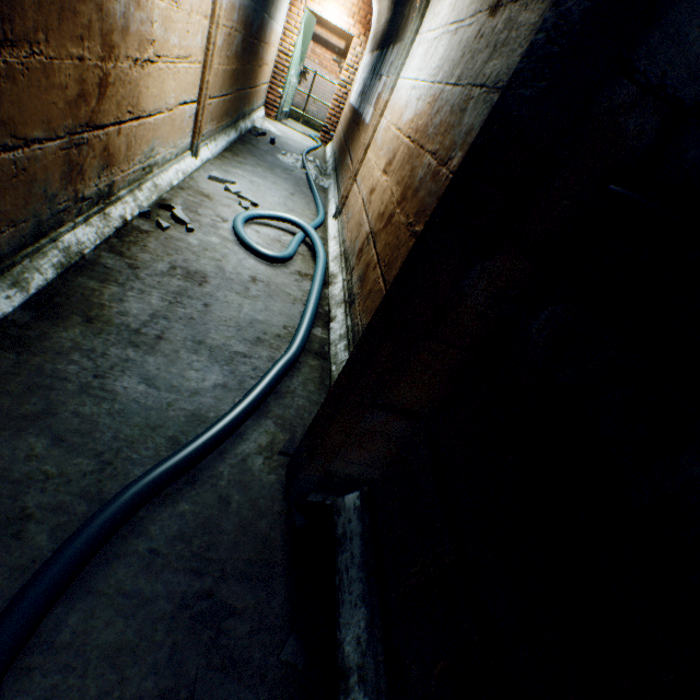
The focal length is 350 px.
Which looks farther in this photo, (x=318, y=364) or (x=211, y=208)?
(x=211, y=208)

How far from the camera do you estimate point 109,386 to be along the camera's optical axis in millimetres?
1501

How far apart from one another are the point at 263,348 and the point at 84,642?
56.0 inches

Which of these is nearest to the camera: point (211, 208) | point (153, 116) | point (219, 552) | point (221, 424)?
point (219, 552)

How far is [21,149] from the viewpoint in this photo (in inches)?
56.2

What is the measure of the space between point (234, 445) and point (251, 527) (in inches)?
14.2

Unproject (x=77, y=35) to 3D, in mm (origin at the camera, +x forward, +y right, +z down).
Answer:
(1534, -1196, -1378)

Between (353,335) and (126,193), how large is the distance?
1.89 meters

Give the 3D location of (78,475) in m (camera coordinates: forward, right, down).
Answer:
(1.21, -0.94, 0.43)

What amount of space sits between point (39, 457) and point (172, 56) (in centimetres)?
283

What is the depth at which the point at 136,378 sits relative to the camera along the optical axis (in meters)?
1.58

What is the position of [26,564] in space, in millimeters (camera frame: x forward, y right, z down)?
(992, -916, 609)

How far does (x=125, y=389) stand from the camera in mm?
1520

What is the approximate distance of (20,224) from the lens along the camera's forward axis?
61.3 inches

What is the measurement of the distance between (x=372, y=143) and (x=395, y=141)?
3.28 feet

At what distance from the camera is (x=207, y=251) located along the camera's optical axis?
104 inches

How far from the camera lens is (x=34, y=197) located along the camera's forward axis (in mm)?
1592

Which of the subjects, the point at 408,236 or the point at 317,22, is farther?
the point at 317,22

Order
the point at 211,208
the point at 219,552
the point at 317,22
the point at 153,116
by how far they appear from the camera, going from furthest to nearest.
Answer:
the point at 317,22 → the point at 211,208 → the point at 153,116 → the point at 219,552

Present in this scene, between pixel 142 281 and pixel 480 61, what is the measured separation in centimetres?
215

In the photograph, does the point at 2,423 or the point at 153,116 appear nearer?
the point at 2,423

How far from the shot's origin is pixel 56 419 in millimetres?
1312

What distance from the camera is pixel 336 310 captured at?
2.65 metres
